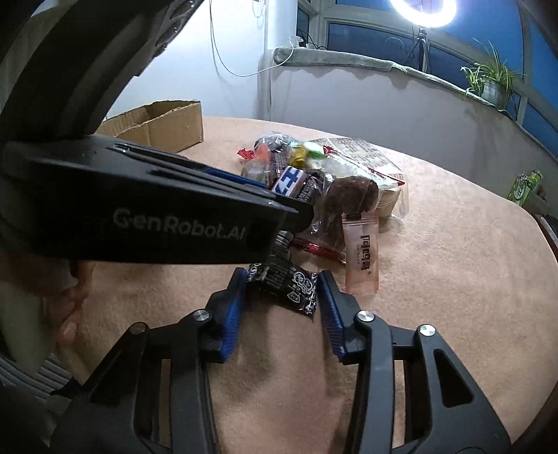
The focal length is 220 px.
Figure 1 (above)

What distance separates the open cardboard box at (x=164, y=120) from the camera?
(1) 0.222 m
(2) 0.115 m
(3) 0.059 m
(1)

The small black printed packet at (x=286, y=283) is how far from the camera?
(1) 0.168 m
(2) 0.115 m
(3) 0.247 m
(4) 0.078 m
(2)

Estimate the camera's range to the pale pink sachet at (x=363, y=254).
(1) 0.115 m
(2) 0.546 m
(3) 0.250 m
(1)

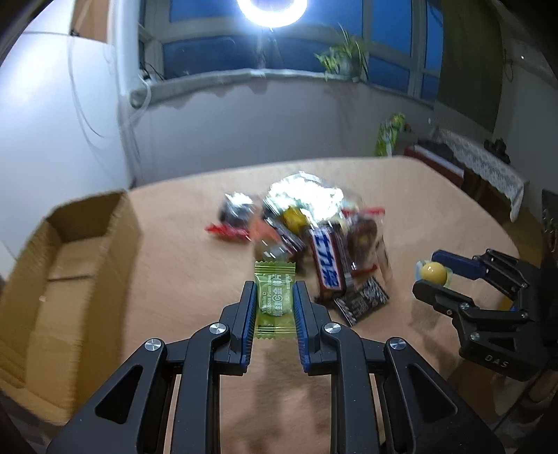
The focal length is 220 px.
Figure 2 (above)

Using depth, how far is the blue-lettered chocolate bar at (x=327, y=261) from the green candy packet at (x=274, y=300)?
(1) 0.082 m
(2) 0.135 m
(1)

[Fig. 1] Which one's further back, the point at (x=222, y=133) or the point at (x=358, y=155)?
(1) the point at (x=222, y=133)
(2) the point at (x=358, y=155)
(1)

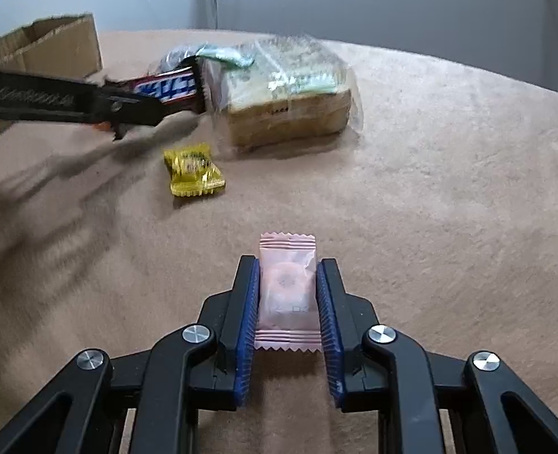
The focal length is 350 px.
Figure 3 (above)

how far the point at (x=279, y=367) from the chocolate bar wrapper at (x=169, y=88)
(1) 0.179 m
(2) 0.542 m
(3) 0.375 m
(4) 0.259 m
(1)

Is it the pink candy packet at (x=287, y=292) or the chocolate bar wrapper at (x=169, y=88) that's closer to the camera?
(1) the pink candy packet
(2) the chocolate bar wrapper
(1)

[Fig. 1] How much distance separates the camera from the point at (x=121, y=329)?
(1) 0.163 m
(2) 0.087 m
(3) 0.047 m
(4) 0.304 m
(2)

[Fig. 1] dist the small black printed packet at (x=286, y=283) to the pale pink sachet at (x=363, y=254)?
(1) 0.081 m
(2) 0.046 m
(2)

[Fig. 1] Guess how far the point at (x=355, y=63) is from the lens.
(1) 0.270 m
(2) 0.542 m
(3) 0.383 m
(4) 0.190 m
(2)

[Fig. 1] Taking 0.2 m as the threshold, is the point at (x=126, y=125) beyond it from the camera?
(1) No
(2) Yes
(2)

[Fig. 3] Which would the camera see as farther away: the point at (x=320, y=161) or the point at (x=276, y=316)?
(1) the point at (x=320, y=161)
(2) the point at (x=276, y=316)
(1)

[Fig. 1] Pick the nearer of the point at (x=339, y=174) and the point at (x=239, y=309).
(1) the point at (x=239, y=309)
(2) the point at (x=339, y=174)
(1)

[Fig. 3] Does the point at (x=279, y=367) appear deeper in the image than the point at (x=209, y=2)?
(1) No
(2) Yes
(1)

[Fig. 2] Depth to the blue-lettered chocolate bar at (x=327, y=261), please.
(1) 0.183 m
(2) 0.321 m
(1)

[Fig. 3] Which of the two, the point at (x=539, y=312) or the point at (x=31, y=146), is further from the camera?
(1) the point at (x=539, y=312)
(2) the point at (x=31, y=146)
(2)

